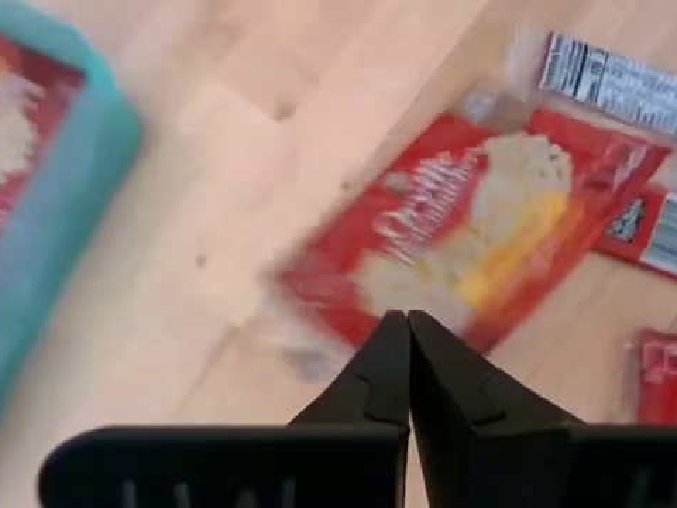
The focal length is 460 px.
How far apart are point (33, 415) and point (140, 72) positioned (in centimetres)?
18.3

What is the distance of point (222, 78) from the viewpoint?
9.72 inches

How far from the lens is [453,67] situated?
24.6 centimetres

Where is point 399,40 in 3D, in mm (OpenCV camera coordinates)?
(34, -116, 248)

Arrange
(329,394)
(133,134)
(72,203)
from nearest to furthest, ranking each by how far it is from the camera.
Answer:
(329,394)
(72,203)
(133,134)

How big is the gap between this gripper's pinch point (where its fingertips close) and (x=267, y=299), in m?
0.139

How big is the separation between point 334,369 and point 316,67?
160mm

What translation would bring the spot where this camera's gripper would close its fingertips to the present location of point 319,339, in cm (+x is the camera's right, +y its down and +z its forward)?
(-2.7, 2.4, 12.7)

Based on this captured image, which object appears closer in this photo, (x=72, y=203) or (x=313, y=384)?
(x=72, y=203)

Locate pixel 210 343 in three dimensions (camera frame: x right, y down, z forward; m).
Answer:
(-0.064, 0.046, 0.236)

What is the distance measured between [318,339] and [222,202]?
0.284 feet

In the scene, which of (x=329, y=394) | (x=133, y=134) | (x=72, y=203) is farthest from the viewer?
(x=133, y=134)

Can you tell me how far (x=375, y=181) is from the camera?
0.241 m

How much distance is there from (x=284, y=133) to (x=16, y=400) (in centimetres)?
18.7

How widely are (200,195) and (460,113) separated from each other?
144 mm

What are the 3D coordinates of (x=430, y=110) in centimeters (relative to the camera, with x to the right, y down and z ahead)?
(5.0, -7.7, 24.4)

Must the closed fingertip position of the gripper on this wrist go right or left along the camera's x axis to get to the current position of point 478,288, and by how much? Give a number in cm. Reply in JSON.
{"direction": "right", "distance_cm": 5.7}

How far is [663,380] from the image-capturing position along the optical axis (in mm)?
222

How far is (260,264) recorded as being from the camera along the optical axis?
0.239 meters

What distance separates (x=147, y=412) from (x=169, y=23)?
0.204 meters

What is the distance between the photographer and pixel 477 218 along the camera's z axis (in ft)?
0.784

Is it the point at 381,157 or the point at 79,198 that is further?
the point at 381,157

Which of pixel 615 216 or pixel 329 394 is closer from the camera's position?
pixel 329 394

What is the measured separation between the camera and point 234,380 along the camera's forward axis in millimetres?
234

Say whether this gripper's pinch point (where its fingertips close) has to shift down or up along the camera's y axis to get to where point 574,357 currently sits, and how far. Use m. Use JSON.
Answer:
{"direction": "down", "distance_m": 0.035}

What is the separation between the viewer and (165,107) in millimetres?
246

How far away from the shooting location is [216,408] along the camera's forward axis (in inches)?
9.19
